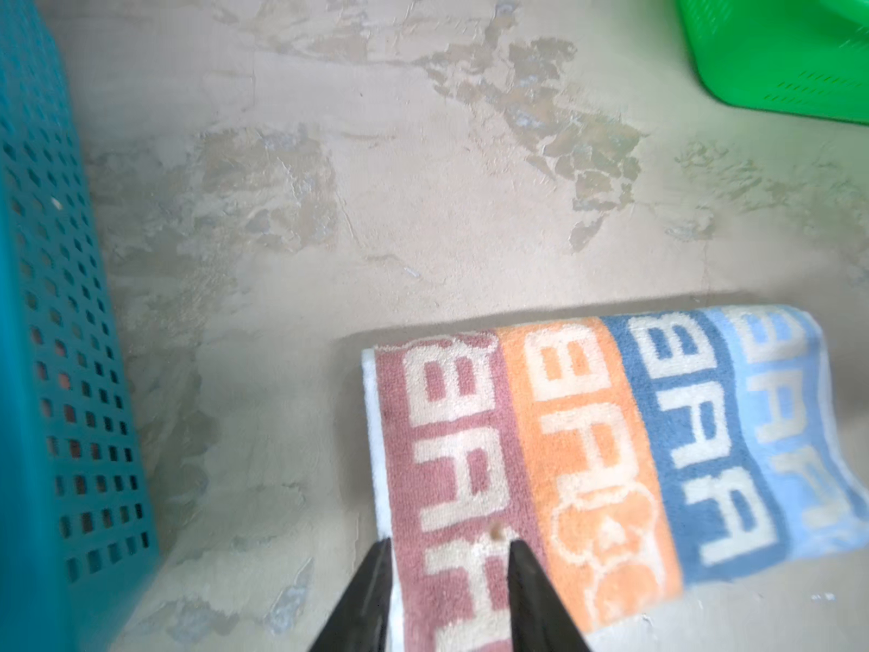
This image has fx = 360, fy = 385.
From the fingertips, the distance to the fluffy lettered towel at (633, 440) comes to 0.12 m.
